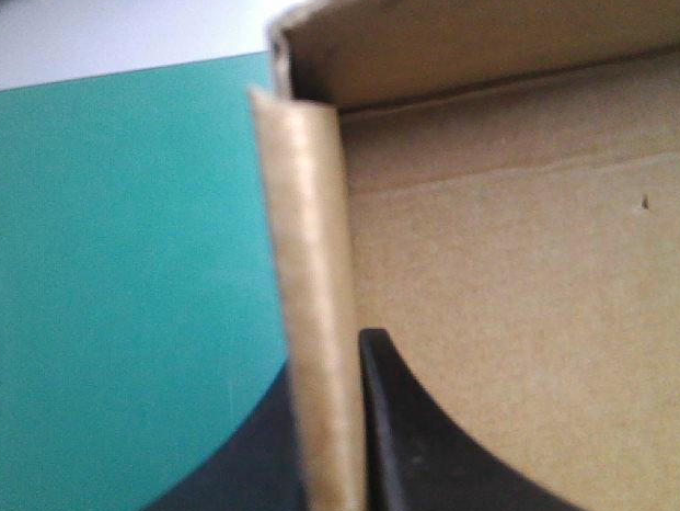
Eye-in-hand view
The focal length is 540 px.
Operator: How far away from the viewer does the spot at [170, 256] sit? Give it in metres.
Robot: 0.413
Operator: Straight-line distance, the spot at [566, 424] to the spot at [191, 406]? Give it in metres.
Robot: 0.257
Operator: How far away does the spot at [159, 376] sit from the point where this was shot? Give it in metres.
Robot: 0.372
